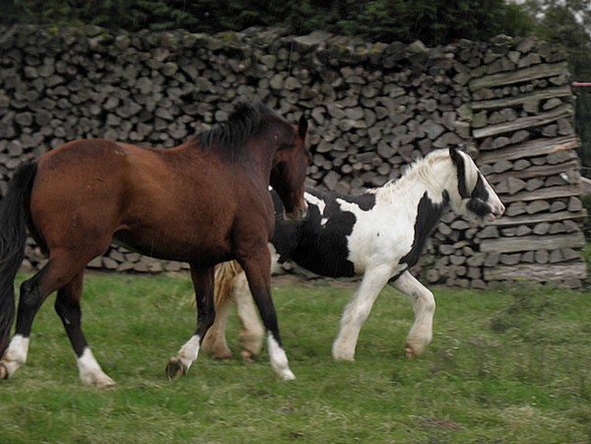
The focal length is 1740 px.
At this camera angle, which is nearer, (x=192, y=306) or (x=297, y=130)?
(x=297, y=130)

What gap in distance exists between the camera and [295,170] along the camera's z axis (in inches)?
523

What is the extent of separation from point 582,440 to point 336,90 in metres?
11.5

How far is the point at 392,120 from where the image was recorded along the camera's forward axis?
2086 centimetres

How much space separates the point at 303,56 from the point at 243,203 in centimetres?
899

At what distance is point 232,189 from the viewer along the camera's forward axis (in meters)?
12.0

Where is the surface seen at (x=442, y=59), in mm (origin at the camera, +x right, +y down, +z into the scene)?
(1764, -1941, 20884)

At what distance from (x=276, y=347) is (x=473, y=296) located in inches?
309

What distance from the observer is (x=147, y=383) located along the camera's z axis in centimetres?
1120

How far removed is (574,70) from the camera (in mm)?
31473

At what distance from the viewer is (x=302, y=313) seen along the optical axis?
17.3 meters

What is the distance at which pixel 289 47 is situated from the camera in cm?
2079

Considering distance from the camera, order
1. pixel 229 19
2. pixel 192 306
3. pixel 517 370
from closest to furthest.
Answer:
pixel 517 370
pixel 192 306
pixel 229 19

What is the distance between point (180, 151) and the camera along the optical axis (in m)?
12.0

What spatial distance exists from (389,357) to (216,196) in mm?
3055

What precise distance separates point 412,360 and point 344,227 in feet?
4.23

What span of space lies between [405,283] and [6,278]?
16.9 feet

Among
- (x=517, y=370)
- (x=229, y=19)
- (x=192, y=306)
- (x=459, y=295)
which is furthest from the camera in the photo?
(x=229, y=19)

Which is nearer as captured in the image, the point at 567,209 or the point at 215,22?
the point at 567,209

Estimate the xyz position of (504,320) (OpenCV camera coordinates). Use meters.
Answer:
(1.97, 0.92, 16.43)

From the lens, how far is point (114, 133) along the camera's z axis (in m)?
20.7

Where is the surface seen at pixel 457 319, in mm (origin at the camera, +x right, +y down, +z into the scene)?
(1600, 958, 17217)

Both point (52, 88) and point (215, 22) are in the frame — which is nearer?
point (52, 88)
